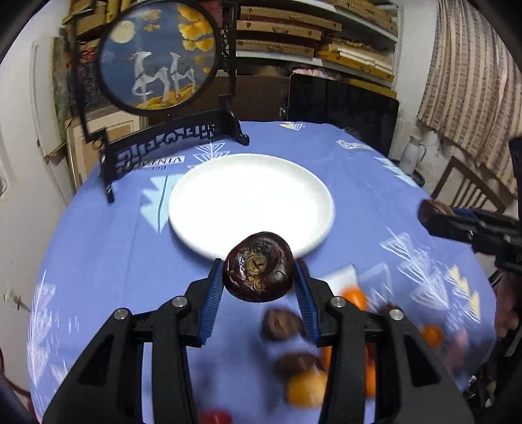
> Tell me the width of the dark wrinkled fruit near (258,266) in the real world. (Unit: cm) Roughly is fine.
Roughly 4 centimeters.
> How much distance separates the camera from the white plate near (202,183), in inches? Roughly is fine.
14 inches or so.
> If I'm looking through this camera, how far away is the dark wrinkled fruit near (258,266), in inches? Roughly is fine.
The dark wrinkled fruit near (258,266) sits about 4 inches away.
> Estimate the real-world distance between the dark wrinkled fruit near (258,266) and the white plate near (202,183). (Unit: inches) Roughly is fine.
About 11 inches apart.
